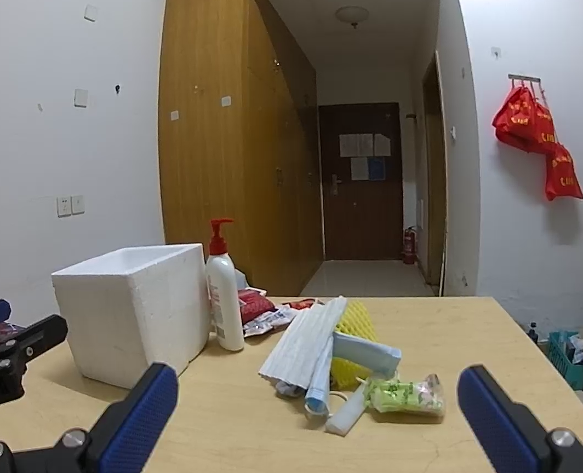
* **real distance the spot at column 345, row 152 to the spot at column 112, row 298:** 13.5 feet
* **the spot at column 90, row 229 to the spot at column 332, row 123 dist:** 11.3 feet
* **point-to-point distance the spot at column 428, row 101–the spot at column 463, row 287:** 6.1 feet
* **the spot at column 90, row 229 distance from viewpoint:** 4.8 feet
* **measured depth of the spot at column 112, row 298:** 1.2 feet
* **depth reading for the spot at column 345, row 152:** 13.8 feet
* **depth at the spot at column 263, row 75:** 7.2 feet
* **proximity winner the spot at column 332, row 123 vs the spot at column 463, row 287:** the spot at column 463, row 287
